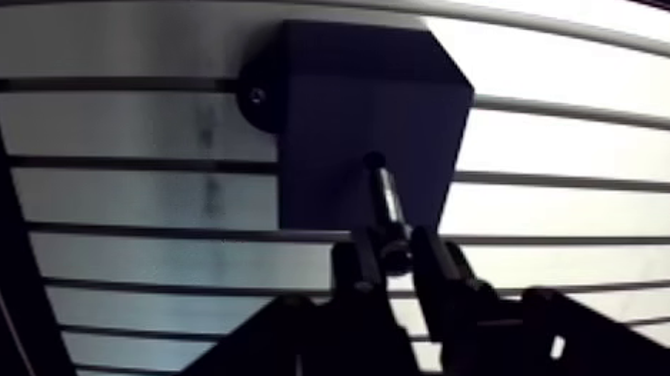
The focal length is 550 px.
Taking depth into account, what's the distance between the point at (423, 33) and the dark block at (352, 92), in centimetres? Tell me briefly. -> distance from the point at (423, 33) to the dark block at (352, 92) is roughly 8 centimetres
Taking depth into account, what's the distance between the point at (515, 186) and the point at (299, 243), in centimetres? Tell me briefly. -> distance from the point at (515, 186) to the point at (299, 243) is roughly 14 centimetres
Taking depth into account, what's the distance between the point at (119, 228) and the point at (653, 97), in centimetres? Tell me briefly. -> distance from the point at (119, 228) to the point at (653, 97) is roughly 35 centimetres
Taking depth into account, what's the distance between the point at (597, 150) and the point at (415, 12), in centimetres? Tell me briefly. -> distance from the point at (597, 150) to the point at (415, 12) is roughly 15 centimetres
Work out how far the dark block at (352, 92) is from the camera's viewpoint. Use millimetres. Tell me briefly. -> From where the picture was taken, the dark block at (352, 92) is about 207 millimetres away.
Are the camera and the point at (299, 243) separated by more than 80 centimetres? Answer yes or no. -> no
